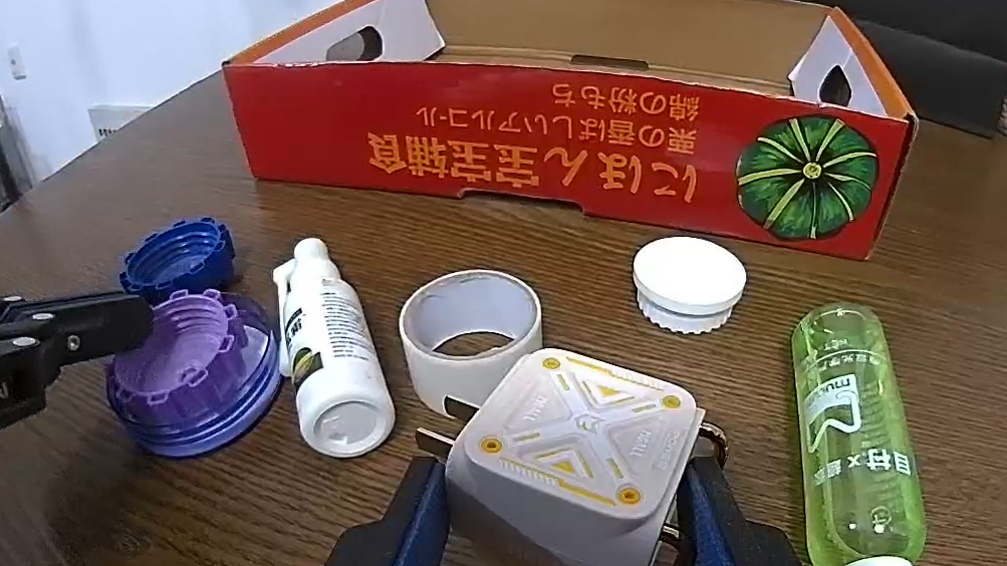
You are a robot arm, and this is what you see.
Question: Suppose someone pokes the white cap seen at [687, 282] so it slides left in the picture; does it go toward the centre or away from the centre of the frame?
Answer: toward the centre

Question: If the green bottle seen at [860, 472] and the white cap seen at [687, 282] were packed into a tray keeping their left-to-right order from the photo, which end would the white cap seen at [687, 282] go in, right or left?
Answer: left

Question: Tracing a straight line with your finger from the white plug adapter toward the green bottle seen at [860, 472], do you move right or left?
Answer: right

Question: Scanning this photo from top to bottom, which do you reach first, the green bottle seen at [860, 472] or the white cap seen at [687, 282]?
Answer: the white cap

